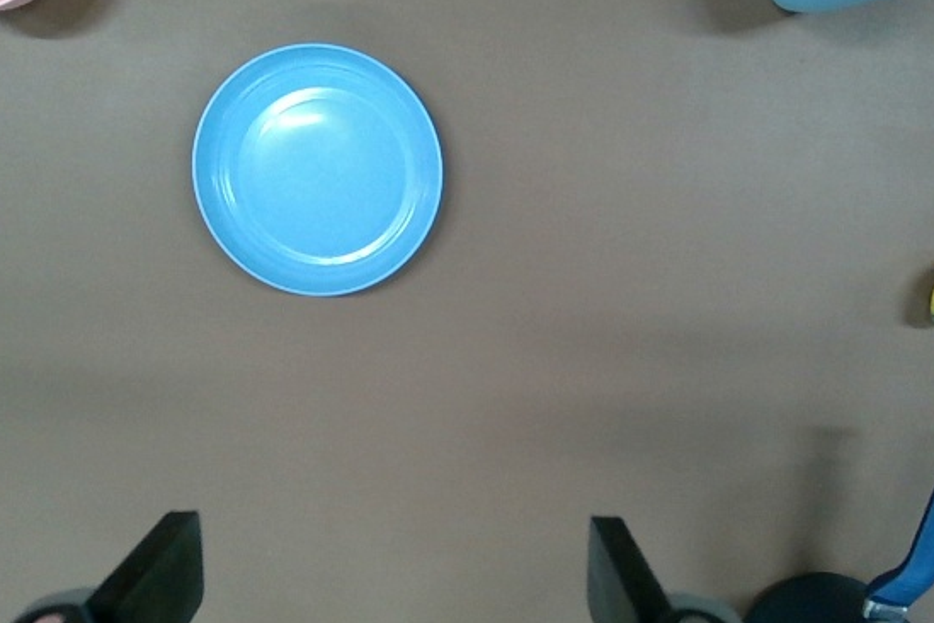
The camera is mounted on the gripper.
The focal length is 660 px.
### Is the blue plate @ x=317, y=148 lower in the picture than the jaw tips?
No.

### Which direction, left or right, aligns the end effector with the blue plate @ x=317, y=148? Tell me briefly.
Left, judging by the image.

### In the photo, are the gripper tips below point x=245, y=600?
No.

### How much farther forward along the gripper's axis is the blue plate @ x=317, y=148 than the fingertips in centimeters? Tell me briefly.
Estimated 39.2 cm.

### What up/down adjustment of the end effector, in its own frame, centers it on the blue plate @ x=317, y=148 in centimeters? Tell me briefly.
13.2 cm up in the wrist view.

